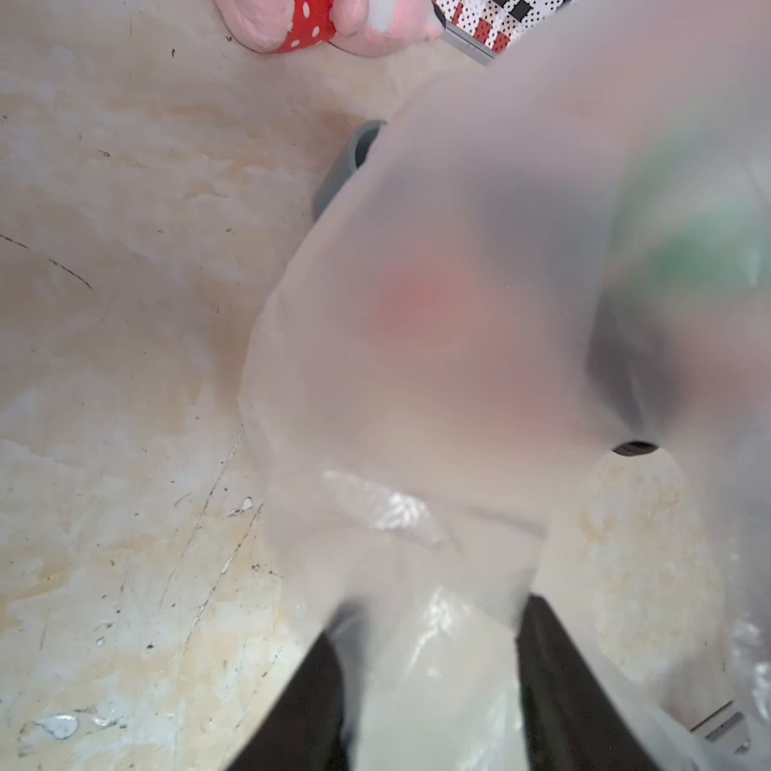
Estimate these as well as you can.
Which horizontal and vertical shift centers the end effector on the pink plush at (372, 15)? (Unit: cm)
Left 5.1 centimeters, up 16.2 centimeters.
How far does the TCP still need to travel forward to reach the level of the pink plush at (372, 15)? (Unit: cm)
36.3 centimeters.
